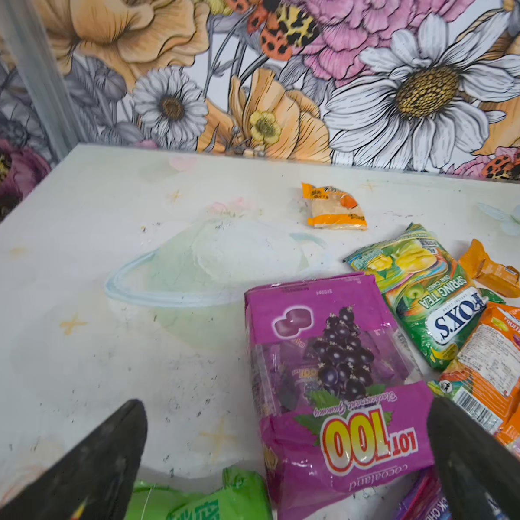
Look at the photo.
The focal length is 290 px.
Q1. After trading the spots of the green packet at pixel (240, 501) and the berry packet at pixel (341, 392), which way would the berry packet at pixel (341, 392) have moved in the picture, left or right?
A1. left

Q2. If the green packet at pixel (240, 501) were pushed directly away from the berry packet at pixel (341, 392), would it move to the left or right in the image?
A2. left

